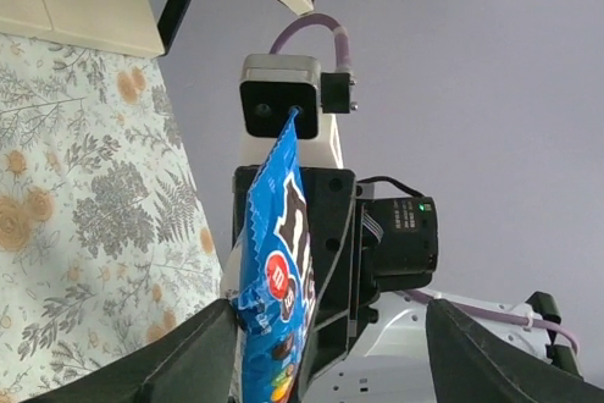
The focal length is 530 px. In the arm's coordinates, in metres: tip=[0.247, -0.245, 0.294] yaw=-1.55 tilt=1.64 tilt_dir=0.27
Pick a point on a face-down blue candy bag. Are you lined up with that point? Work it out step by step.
Face-down blue candy bag: at (275, 301)
Where the gripper would land, going straight down: (281, 313)
Offset right in the image ≈ -0.005 m
Offset up in the image ≈ 0.001 m
Image right, in the arm's axes = (cos(yaw), sin(yaw)) = (cos(-1.55), sin(-1.55)) = (0.021, -1.000)
Image up, in the arm's axes = (-sin(yaw), cos(yaw)) = (1.000, 0.021)
Move = offset right × image right + offset up × image up = -0.005 × (0.021, -1.000) + 0.001 × (1.000, 0.021) = (0.001, 0.005) m
New position = tip + move = (0.247, -0.245) + (0.001, 0.005) = (0.248, -0.240) m
Length of the move = √(0.001² + 0.005²) = 0.005 m
Lined up (within 0.02 m)? 0.005 < 0.02, so yes
